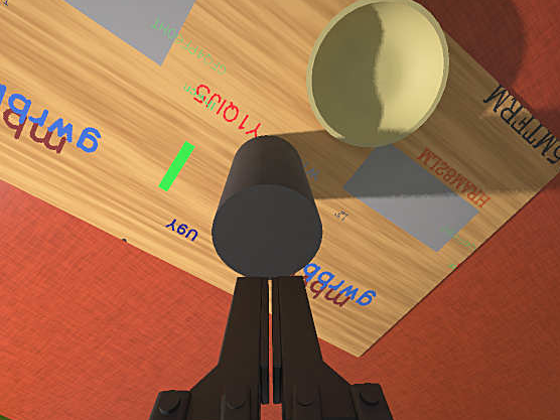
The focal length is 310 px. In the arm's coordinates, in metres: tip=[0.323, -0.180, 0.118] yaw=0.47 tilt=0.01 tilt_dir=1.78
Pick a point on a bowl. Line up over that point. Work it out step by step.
Bowl: at (378, 71)
Spot straight below the gripper: (269, 253)
Error right in the picture ≈ 0.068 m
Error up in the picture ≈ 0.075 m
Picture right, in the arm's axes = (cos(yaw), sin(yaw)) = (cos(0.47), sin(0.47)) = (0.892, 0.453)
Picture up, in the arm's axes = (-sin(yaw), cos(yaw)) = (-0.453, 0.892)
Move = error right * picture right + error up * picture up = 0.068 * (0.892, 0.453) + 0.075 * (-0.453, 0.892) = (0.027, 0.098) m
New position = tip + move = (0.323, -0.180) + (0.027, 0.098) = (0.350, -0.082) m
Length of the move = sqrt(0.027^2 + 0.098^2) = 0.102 m
Lined up to begin with (within 0.02 m)? 0.102 >= 0.02, so no
